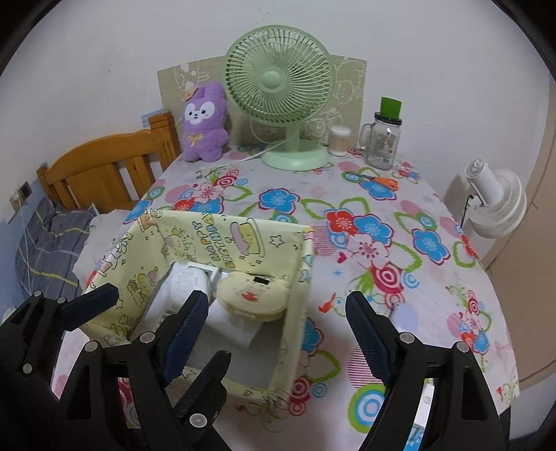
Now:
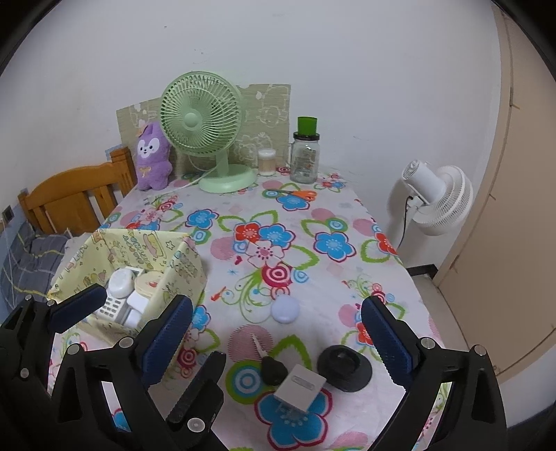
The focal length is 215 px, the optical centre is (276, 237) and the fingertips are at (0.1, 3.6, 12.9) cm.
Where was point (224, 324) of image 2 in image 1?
[342, 343]
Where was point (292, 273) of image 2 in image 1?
[403, 276]
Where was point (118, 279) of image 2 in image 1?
[186, 285]
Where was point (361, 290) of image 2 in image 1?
[461, 298]
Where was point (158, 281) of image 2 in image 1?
[260, 292]
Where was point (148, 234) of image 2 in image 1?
[240, 223]
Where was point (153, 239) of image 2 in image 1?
[249, 230]
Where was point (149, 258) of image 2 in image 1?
[232, 255]
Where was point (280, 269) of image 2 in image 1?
[388, 271]
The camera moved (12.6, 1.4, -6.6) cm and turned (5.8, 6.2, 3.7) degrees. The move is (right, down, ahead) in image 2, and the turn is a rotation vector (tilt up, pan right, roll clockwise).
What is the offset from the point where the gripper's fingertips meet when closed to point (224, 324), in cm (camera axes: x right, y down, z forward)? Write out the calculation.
In image 1: (342, 343)
Lens distortion: too large to triangulate
Estimated depth ≈ 26.6 cm
Right of the camera ≈ -6.9 cm
Down from the camera ≈ 11.7 cm
From the fingertips = (right, down, depth) - fingertips = (-6.9, 11.7, 26.6) - (0.1, 3.6, 12.9) = (-7.0, 8.1, 13.7) cm
Between the fingers? no
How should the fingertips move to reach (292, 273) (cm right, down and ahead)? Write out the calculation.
In image 1: (403, 276)
Lens distortion: too large to triangulate
Estimated depth ≈ 33.6 cm
Right of the camera = (x - centre x) × depth / focal length = (292 - 276) × 33.6 / 215 = 2.5 cm
Down from the camera = (y - centre y) × depth / focal length = (273 - 237) × 33.6 / 215 = 5.6 cm
From the fingertips = (right, down, depth) - fingertips = (2.5, 5.6, 33.6) - (0.1, 3.6, 12.9) = (2.4, 2.0, 20.7) cm
Between the fingers? no
